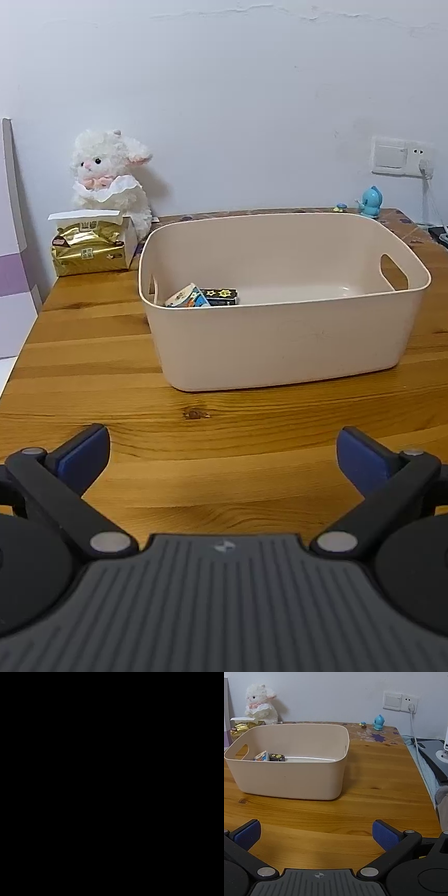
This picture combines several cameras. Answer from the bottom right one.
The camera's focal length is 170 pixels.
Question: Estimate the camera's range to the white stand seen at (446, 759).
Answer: 0.651 metres

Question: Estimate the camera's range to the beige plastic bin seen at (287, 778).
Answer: 0.354 metres

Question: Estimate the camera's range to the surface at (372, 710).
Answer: 0.765 metres

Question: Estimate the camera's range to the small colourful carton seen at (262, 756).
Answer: 0.488 metres

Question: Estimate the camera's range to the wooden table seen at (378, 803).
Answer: 0.411 metres

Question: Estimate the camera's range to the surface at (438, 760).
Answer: 0.645 metres

